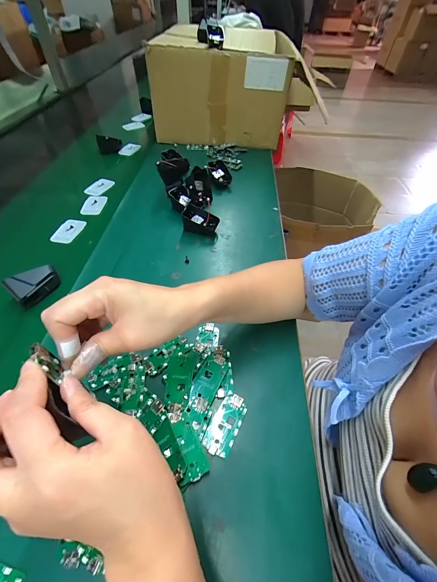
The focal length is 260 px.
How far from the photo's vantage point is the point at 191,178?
533 mm

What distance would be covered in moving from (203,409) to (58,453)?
0.18 metres

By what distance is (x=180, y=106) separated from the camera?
2.299ft

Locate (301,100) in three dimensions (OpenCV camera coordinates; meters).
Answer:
(0.652, -1.502, 2.024)

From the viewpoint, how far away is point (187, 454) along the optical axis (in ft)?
0.84

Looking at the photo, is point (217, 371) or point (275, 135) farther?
point (275, 135)

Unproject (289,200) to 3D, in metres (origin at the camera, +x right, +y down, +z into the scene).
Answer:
(0.330, -0.423, 1.198)

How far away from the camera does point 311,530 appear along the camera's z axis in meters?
0.25

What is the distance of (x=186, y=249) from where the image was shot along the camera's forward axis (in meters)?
0.47

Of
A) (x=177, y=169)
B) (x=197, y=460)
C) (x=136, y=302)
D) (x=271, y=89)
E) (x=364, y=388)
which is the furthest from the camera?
(x=271, y=89)

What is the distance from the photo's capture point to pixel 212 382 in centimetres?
30.9

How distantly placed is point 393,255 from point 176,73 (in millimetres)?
696

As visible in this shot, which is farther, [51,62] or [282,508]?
[51,62]

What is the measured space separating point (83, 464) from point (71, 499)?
1.4cm

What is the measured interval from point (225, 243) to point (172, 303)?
30.6 centimetres

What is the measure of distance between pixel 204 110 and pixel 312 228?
1.550ft

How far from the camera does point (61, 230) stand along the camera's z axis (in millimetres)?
503

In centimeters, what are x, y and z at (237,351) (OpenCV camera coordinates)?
(2.6, 8.1, 34.6)

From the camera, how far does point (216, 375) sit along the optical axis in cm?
31.3

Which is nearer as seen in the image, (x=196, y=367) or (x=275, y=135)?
(x=196, y=367)

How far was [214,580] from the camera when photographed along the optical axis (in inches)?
8.56

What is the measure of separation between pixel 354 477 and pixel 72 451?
234 millimetres

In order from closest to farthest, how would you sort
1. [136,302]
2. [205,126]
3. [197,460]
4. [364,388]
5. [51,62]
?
[136,302], [364,388], [197,460], [205,126], [51,62]
